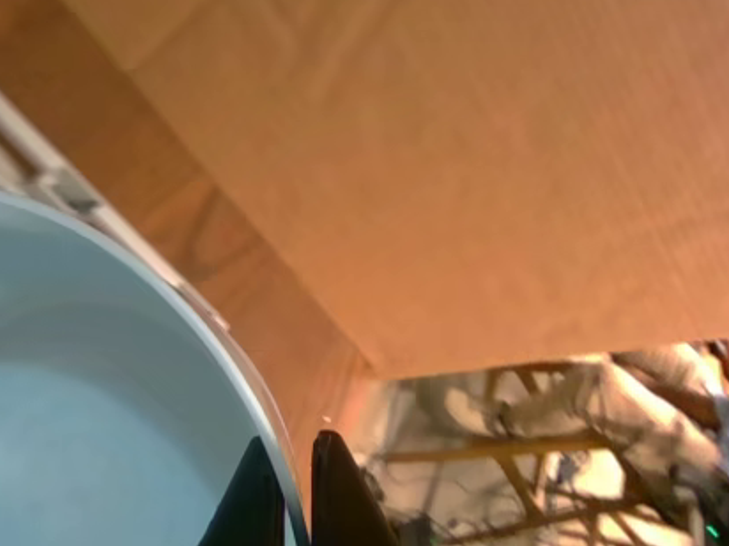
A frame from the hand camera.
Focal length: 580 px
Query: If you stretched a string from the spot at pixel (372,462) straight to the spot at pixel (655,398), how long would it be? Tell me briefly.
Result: ~891 millimeters
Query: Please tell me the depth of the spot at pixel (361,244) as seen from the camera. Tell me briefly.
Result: Roughly 506 millimeters.
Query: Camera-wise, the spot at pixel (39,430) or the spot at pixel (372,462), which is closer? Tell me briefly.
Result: The spot at pixel (39,430) is closest.
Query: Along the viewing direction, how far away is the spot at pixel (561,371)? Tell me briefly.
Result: About 1579 millimeters from the camera.
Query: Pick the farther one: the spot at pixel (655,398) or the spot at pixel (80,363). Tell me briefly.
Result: The spot at pixel (655,398), it's more distant.
